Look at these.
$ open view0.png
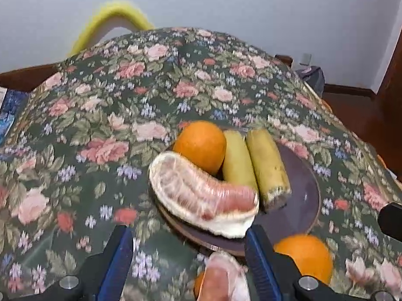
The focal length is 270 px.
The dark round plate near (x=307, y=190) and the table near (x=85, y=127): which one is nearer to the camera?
dark round plate
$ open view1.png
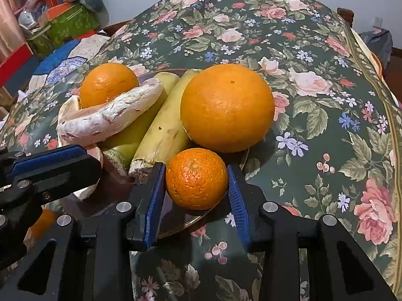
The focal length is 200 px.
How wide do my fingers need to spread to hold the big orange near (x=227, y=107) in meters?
0.061
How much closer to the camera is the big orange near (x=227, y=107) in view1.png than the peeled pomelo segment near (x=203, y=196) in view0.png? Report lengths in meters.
0.135
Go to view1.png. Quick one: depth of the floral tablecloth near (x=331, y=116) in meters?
0.164
